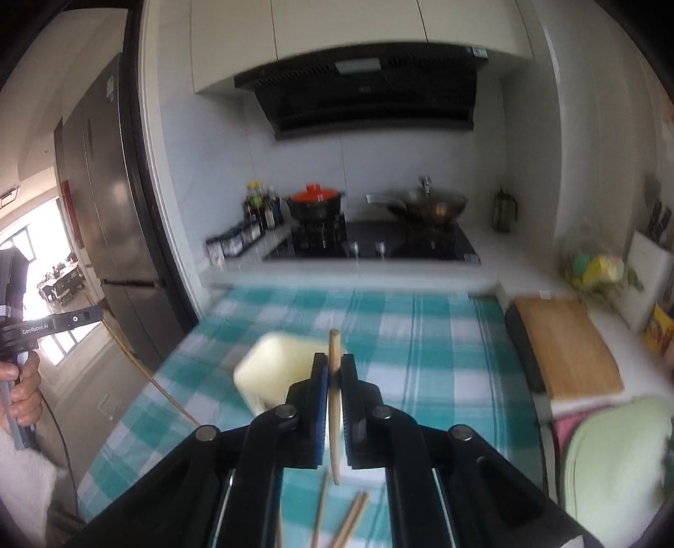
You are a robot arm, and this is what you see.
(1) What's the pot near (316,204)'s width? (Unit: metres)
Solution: 0.206 m
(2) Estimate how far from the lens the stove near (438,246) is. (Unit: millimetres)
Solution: 856 mm
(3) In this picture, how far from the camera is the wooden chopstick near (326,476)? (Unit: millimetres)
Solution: 333 mm
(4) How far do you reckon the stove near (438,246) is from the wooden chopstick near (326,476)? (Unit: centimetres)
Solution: 79.2 cm
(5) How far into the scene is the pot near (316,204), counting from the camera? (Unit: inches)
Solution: 36.2 in
